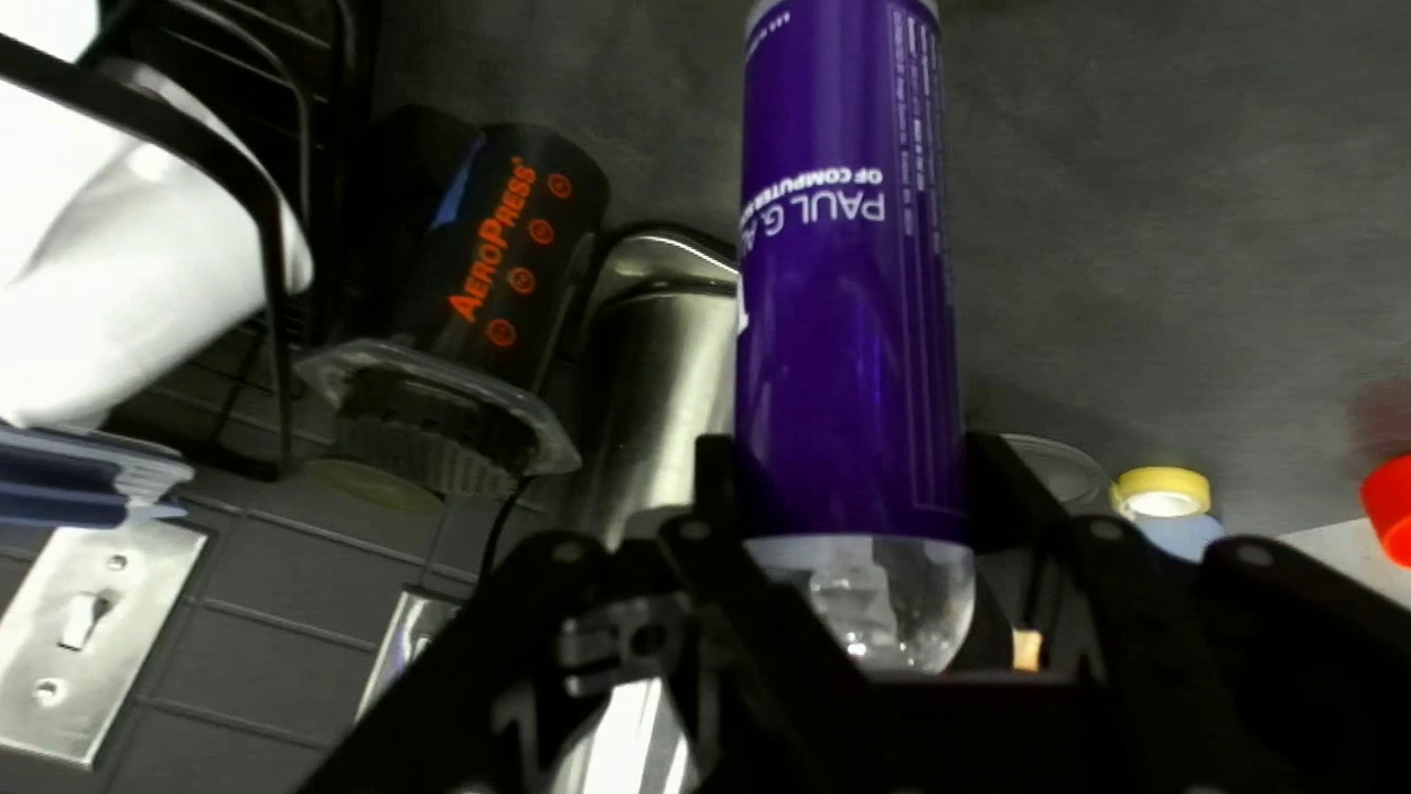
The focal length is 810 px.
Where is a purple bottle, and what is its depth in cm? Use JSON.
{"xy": [850, 433], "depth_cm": 13.0}
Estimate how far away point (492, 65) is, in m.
0.306
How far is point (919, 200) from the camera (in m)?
0.144
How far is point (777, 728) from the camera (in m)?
0.079
